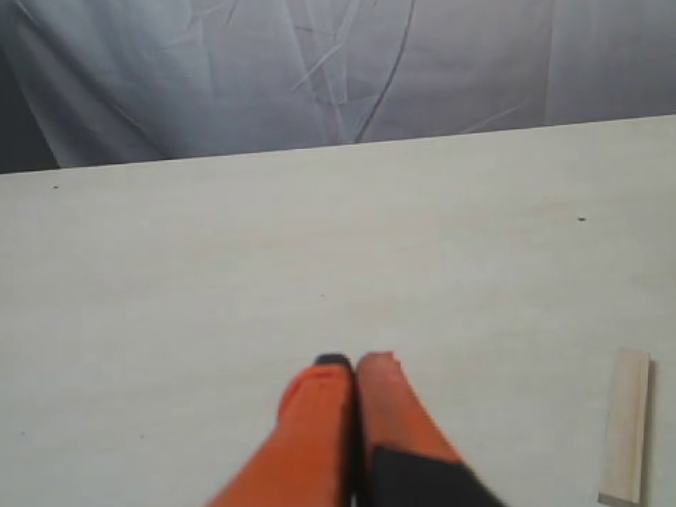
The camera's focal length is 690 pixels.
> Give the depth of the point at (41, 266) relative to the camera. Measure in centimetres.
About 52.2 centimetres.
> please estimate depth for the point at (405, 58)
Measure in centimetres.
About 78.7 centimetres.
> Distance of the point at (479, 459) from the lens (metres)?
About 0.355 metres.
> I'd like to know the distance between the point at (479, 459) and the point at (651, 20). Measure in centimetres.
About 64.2 centimetres.
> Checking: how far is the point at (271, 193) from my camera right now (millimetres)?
About 608 millimetres.
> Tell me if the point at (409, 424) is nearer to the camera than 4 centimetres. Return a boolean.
False
